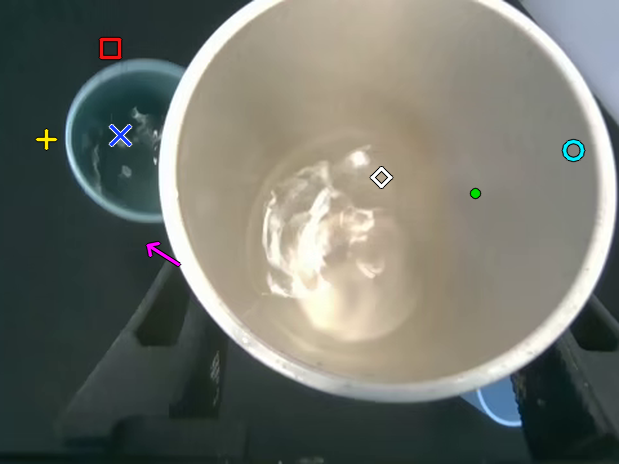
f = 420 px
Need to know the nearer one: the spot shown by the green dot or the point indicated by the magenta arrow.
the spot shown by the green dot
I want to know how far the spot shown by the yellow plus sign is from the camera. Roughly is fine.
approx. 11 inches
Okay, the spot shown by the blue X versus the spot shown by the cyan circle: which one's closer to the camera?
the spot shown by the cyan circle
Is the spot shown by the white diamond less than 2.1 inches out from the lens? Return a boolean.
false
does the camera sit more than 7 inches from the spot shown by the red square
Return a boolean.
true
